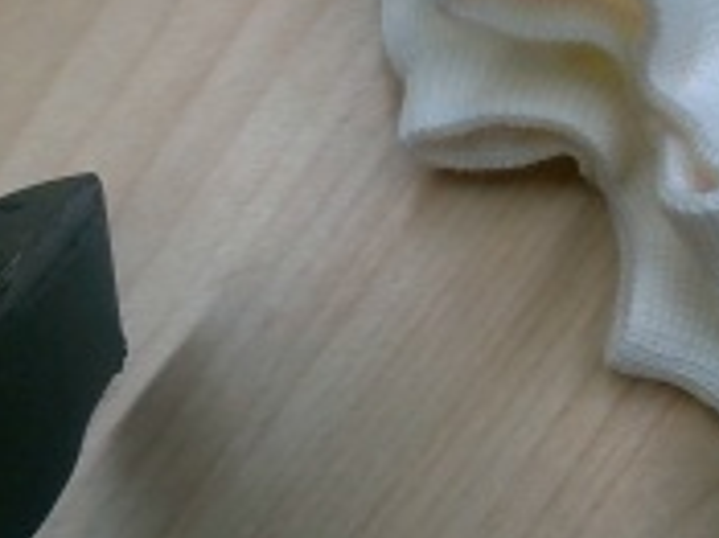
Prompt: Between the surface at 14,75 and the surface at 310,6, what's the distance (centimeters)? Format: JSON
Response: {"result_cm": 4.4}

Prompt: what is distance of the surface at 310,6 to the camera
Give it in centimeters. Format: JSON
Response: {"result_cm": 13.0}

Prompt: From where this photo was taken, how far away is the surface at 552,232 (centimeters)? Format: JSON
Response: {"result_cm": 11.1}

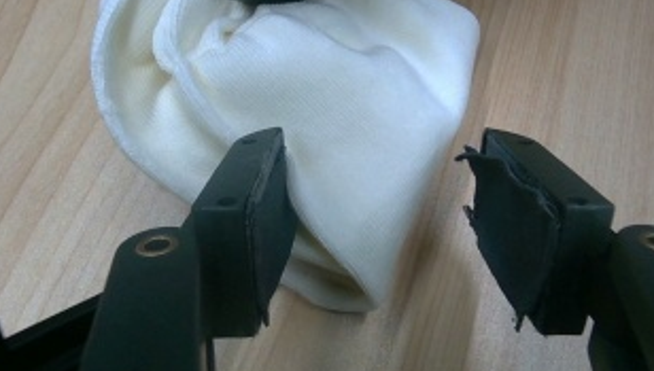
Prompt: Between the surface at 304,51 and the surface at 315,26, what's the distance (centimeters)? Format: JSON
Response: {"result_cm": 1.1}

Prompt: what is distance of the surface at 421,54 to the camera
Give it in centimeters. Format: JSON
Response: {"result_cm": 11.0}

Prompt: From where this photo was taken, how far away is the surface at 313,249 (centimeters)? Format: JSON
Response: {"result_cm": 9.4}

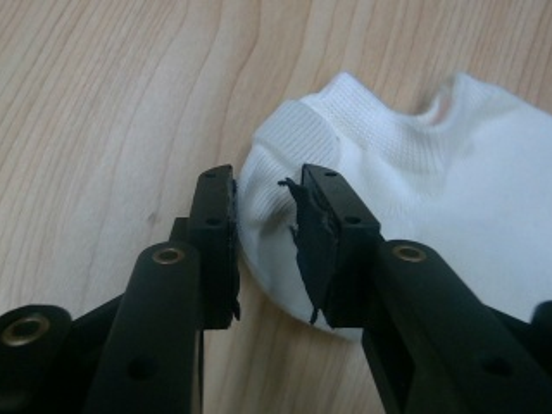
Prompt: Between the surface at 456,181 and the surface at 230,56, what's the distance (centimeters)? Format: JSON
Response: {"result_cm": 8.2}

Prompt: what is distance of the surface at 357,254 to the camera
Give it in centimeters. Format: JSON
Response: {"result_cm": 7.8}

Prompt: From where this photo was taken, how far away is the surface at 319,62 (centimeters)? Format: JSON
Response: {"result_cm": 12.8}

